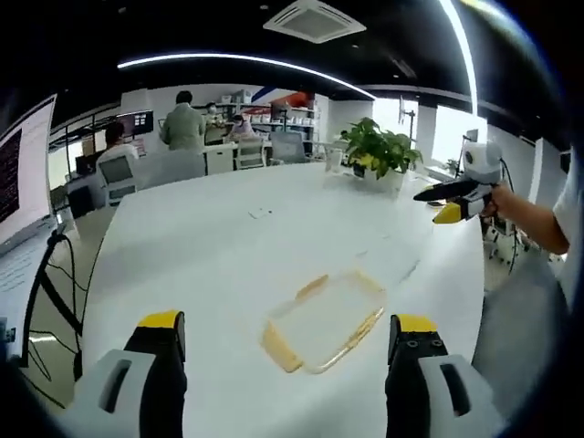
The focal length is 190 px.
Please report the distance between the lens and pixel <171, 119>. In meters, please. About 1.795 m
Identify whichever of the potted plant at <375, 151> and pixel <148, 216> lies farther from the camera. The potted plant at <375, 151>
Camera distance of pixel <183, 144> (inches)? About 78.4 in
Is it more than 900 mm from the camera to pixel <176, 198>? No
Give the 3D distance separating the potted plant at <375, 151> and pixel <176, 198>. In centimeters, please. About 85.1 cm
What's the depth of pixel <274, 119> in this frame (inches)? About 161.7 in
